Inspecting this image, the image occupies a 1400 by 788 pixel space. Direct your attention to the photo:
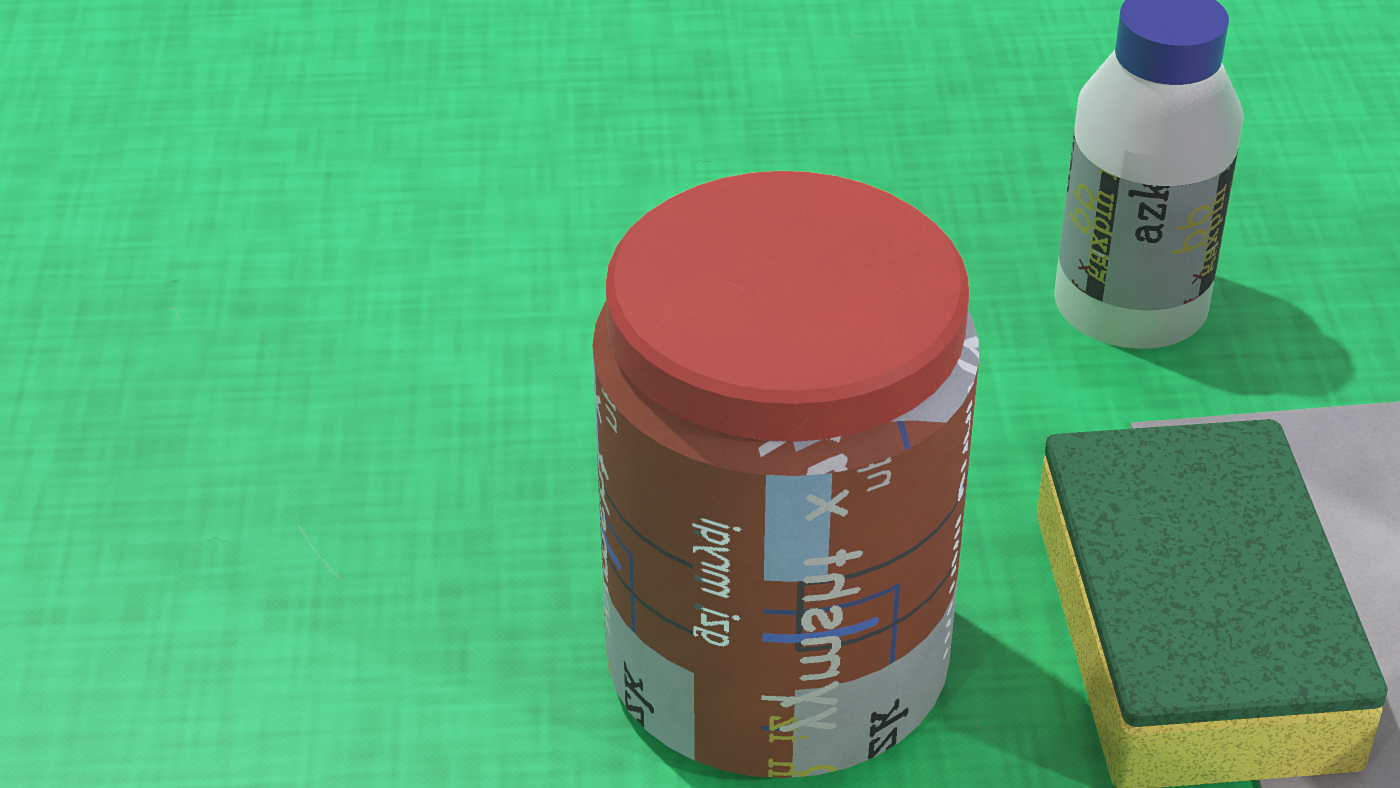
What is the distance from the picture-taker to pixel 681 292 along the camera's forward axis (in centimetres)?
53.8

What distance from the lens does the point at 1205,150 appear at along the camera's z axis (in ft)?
2.210

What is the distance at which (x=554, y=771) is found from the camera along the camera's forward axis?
60.1 centimetres

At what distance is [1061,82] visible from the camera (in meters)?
0.823

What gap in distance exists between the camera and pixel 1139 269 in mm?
700

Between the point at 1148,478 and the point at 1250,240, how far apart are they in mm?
155

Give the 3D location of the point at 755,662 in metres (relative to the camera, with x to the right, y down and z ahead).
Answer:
(0.013, 0.063, 0.564)

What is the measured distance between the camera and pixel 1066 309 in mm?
728

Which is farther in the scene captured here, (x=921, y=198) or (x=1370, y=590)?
(x=921, y=198)

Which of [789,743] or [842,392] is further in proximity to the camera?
[789,743]

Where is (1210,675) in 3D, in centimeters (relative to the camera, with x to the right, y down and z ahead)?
(12.3, 6.8, 58.1)

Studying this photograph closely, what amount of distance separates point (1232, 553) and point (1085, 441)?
5.3 centimetres

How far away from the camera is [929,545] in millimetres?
558

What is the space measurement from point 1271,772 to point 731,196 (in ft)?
0.641

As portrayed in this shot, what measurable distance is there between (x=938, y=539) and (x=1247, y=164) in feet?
0.920

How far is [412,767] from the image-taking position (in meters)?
0.602

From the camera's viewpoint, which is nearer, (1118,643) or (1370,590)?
(1118,643)
